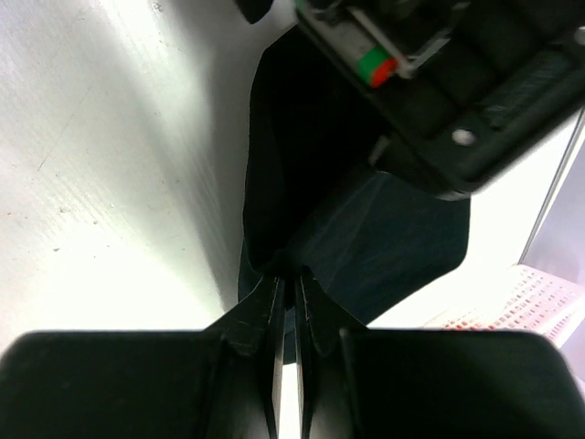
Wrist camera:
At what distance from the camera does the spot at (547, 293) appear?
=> approx. 50.9 cm
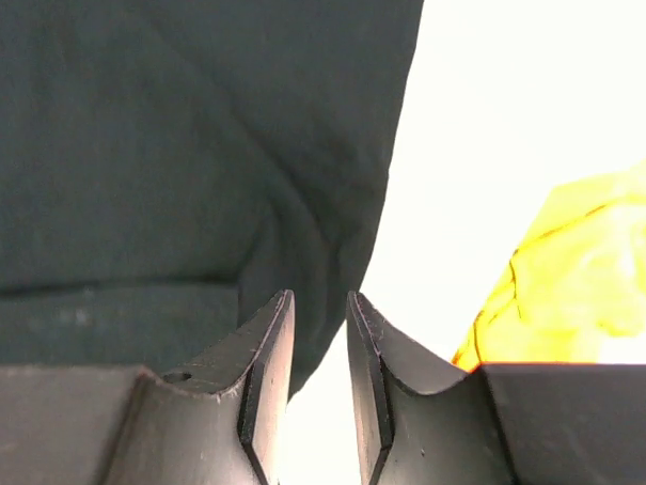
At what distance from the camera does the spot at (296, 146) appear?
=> approx. 25.2 cm
